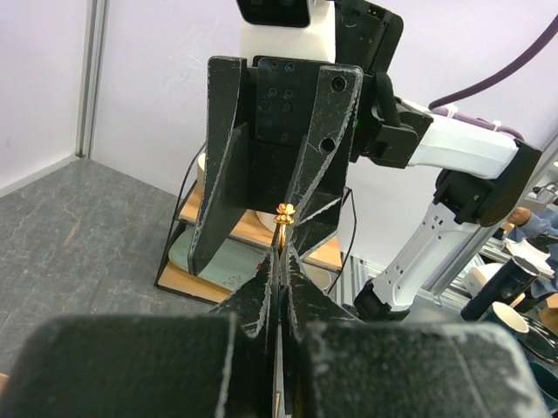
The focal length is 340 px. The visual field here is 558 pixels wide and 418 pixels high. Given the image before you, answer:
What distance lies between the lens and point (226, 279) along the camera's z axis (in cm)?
65.3

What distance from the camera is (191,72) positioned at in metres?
0.78

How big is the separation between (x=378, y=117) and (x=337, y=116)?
0.401 ft

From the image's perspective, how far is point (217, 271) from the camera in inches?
26.08

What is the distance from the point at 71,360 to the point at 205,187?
0.16m

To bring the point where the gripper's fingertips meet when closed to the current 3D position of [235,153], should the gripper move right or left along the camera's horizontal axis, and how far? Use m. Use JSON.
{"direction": "left", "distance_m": 0.026}

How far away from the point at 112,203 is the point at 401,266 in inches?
24.28

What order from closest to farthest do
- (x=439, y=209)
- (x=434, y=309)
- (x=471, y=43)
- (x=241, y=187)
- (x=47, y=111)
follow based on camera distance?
(x=241, y=187) < (x=439, y=209) < (x=471, y=43) < (x=47, y=111) < (x=434, y=309)

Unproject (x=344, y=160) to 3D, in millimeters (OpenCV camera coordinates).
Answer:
(36, -29, 201)

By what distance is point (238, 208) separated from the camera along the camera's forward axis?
22.2 cm

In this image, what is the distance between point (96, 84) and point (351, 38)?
0.77 metres

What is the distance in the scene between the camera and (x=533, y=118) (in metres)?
0.73

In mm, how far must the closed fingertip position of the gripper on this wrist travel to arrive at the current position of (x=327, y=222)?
77

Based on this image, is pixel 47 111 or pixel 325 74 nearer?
pixel 325 74

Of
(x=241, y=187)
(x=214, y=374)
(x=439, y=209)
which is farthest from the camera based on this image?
(x=439, y=209)

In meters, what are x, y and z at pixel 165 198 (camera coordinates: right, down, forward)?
(-0.293, -0.028, 0.842)

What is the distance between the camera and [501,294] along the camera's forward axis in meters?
0.84

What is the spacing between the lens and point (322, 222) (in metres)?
0.22

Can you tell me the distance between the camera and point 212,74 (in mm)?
194

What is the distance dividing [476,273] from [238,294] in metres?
1.11

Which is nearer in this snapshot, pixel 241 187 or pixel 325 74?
pixel 325 74

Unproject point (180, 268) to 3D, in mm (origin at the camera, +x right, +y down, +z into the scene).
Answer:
(-195, 111, 646)

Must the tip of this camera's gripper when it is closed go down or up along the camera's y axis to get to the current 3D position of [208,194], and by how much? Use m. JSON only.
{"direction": "up", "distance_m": 0.027}

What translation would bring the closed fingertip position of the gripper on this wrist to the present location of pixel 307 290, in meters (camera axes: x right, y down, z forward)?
(0.008, 0.004, -0.055)

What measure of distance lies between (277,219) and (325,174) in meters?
0.07

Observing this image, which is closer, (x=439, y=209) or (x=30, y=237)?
(x=439, y=209)

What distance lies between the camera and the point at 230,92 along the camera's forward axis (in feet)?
0.63
